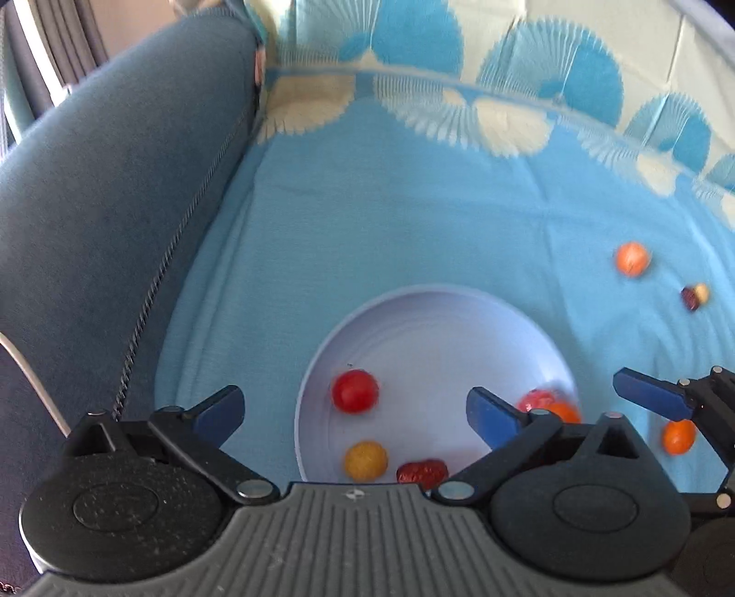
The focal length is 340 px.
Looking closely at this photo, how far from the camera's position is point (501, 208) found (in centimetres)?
31.7

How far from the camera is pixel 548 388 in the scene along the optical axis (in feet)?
0.70

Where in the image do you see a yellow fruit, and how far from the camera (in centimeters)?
[365, 460], 18.5 centimeters

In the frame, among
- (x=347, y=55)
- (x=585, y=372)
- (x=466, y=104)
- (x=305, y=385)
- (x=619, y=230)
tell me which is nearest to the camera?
(x=305, y=385)

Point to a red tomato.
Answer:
(355, 391)

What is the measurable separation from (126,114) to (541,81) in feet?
1.72

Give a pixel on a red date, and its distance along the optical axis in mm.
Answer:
(421, 473), 183 mm

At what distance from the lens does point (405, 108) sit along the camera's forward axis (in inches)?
15.58

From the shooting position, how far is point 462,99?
1.333 feet

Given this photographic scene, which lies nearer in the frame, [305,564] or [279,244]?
[305,564]

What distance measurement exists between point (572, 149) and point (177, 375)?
53.4 cm

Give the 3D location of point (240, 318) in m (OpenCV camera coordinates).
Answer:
(-0.085, 0.008, 0.238)

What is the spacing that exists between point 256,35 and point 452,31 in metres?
0.26

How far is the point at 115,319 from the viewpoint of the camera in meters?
0.18

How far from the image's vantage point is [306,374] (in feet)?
0.67

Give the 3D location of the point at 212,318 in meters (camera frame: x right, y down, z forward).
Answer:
(-0.106, 0.008, 0.235)

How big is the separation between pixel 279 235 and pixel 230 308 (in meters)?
0.08

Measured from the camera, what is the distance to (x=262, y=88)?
1.233ft

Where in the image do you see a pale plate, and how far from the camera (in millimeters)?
[427, 322], 240 millimeters

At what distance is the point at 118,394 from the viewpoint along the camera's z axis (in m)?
0.17

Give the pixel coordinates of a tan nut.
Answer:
(702, 292)

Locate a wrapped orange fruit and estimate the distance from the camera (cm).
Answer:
[633,258], 26.4 cm

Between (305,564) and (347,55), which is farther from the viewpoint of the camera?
(347,55)
